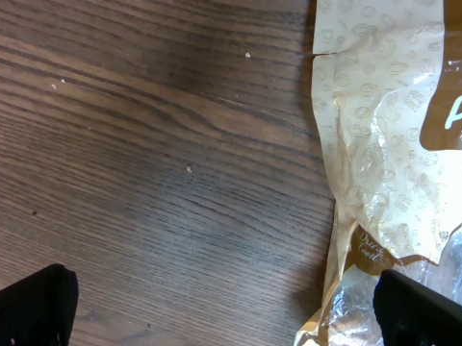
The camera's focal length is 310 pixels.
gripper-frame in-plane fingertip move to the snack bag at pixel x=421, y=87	7.2 cm right, 5.1 cm up
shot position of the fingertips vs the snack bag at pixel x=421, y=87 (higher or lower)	lower
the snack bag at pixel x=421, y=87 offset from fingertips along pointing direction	4.3 cm
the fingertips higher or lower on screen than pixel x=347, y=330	higher
